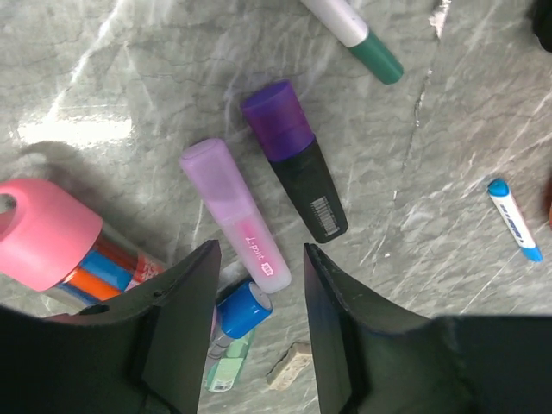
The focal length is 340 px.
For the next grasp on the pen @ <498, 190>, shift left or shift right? right
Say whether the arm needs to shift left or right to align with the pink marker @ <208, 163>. left
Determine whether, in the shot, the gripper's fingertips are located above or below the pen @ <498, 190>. below
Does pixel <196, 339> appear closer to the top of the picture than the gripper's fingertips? no
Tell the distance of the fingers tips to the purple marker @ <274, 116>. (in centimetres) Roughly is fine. about 6 cm
